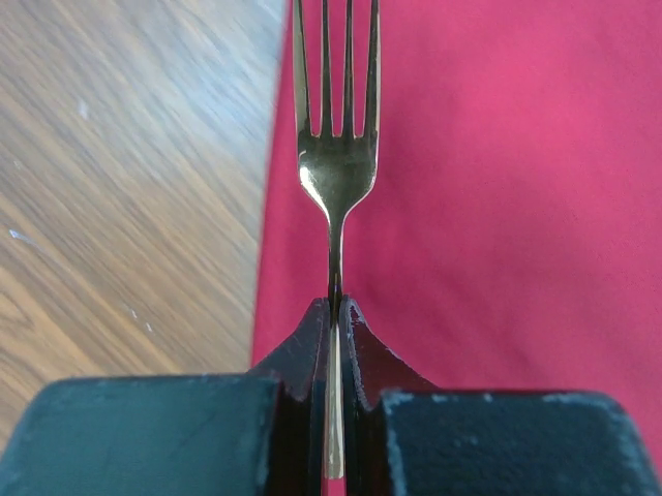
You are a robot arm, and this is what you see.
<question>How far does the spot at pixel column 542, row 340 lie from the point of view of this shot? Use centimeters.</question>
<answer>Maybe 17.8 centimeters.</answer>
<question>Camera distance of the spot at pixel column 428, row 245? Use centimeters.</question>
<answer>Roughly 17.0 centimeters from the viewpoint.</answer>
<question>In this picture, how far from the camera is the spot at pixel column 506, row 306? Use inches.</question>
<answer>Roughly 6.9 inches from the viewpoint.</answer>
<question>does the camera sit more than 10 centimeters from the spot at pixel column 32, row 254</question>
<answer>Yes.</answer>
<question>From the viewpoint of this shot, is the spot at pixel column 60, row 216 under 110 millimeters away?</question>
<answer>No.</answer>
